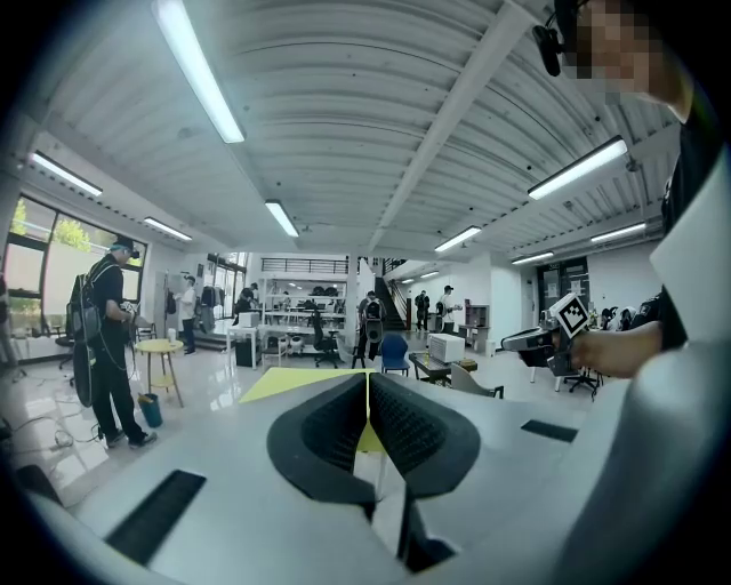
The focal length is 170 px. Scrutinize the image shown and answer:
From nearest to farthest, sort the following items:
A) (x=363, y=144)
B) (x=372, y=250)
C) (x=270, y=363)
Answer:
(x=363, y=144), (x=270, y=363), (x=372, y=250)

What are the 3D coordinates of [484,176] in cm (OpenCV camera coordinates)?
(165.0, -159.1, 189.0)

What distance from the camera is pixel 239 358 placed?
3.011 m

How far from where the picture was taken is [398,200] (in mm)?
2442

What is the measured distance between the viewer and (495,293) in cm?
464.9

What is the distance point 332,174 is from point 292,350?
12.739 feet

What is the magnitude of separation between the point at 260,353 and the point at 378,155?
4375 mm

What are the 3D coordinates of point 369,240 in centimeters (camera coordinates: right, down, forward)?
(6.7, -137.1, 469.5)

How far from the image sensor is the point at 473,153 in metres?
1.550

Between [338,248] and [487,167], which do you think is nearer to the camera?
[487,167]

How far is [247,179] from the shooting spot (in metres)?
1.686

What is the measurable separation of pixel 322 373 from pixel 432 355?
1.528 meters

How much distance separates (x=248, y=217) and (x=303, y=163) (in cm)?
207.4

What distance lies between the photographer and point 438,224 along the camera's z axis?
3514 mm

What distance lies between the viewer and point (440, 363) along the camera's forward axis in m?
1.886

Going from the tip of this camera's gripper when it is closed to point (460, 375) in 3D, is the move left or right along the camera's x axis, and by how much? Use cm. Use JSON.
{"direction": "right", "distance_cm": 85.4}

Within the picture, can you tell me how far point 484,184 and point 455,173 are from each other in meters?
0.565

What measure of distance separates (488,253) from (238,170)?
6.436 m

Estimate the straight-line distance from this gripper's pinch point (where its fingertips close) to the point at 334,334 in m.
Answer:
4.328

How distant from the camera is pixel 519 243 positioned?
3.983 meters

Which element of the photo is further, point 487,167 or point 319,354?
point 319,354

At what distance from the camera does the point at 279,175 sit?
6.639 ft

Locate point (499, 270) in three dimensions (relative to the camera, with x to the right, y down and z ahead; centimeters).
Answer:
(428.2, -63.2, 477.6)

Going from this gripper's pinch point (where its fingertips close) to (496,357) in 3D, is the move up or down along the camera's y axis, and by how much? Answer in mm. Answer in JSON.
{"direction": "down", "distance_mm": 1831}

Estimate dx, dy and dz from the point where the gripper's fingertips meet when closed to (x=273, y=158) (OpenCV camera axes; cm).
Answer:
(-117.0, -169.1, 157.8)

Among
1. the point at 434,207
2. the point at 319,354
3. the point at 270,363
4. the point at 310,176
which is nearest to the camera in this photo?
the point at 310,176

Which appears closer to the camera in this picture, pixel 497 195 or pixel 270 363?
pixel 497 195
